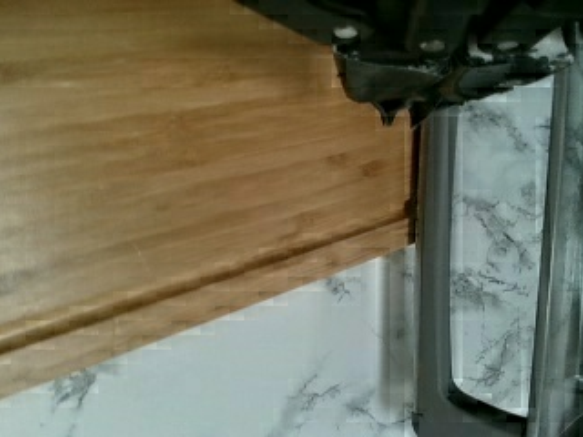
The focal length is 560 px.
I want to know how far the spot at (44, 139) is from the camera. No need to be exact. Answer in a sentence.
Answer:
The camera's distance to the spot at (44, 139) comes out to 187 millimetres.
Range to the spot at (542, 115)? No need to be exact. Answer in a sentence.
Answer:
Looking through the camera, the spot at (542, 115) is about 366 millimetres away.
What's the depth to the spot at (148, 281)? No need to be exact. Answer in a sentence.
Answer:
The camera sees the spot at (148, 281) at a depth of 211 millimetres.
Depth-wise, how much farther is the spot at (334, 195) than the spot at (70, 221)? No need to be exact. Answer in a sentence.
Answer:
With the spot at (70, 221) set to zero depth, the spot at (334, 195) sits at 60 millimetres.
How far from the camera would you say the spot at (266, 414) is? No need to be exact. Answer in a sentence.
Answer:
By my estimate, the spot at (266, 414) is 269 millimetres from the camera.
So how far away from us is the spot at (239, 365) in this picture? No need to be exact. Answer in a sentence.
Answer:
Looking through the camera, the spot at (239, 365) is about 258 millimetres away.
